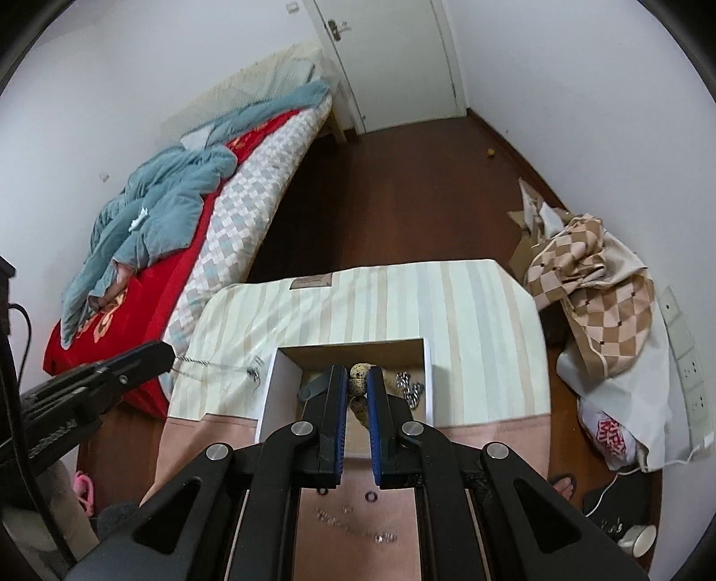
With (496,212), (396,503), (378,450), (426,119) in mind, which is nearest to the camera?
(378,450)

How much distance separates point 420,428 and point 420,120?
7.756 feet

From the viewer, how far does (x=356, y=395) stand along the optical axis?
123 mm

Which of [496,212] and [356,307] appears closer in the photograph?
[356,307]

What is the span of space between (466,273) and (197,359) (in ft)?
1.558

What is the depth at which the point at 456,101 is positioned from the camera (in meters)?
1.630

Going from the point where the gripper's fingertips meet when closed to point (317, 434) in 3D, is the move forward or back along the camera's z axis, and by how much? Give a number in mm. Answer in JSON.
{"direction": "back", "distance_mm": 53}

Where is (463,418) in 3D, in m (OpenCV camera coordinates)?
(0.119, 0.128, 0.271)

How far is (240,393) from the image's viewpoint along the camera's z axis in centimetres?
35.7

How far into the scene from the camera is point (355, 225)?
1246 mm

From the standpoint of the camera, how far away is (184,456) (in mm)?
311

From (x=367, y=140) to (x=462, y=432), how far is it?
6.835ft

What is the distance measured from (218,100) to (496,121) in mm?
2031

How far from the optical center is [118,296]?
0.660 meters

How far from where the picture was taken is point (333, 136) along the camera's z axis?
6.404 feet

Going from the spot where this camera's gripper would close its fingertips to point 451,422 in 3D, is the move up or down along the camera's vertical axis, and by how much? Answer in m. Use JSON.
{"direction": "down", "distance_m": 0.096}

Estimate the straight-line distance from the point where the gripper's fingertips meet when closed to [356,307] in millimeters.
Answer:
271

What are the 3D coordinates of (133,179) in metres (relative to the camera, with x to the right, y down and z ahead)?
(-1.067, -0.595, 0.895)

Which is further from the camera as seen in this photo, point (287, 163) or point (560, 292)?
point (287, 163)

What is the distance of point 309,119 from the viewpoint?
1.169 metres

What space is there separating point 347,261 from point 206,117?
187.1 centimetres

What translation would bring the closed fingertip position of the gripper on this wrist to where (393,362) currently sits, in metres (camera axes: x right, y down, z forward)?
(0.043, 0.033, 0.186)

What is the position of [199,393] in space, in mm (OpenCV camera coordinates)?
(-262, 151, 390)

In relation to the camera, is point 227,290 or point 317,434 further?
point 227,290

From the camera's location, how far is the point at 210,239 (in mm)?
630

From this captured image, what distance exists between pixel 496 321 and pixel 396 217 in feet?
3.204

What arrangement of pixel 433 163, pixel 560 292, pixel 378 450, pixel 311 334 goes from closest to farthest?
pixel 378 450
pixel 311 334
pixel 560 292
pixel 433 163
